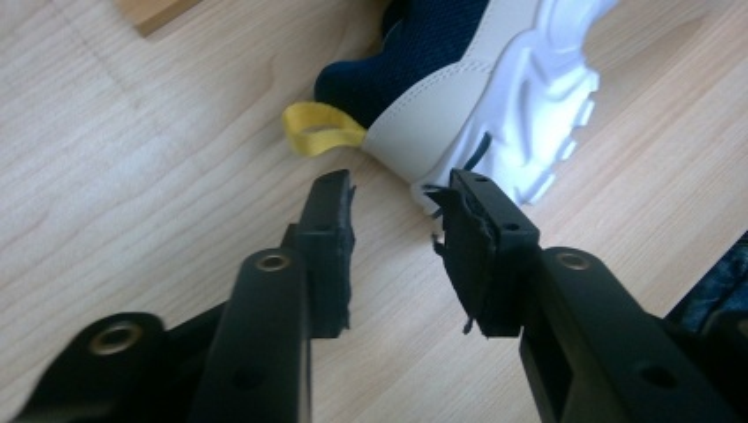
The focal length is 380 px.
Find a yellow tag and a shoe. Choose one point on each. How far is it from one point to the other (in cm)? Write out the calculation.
Yellow tag: at (320, 127), depth ~ 16.9 cm
Shoe: at (468, 101), depth ~ 14.7 cm
Difference in the image plane ~ 6.0 cm
Depth difference = 16.9 - 14.7 = 2.2 cm
Total distance = sqrt(difference in the image plane**2 + depth difference**2) = sqrt(6.0**2 + 2.2**2) = 6.4 cm
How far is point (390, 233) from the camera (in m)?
0.21
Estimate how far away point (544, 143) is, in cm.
14.9
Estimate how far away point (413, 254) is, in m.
0.21
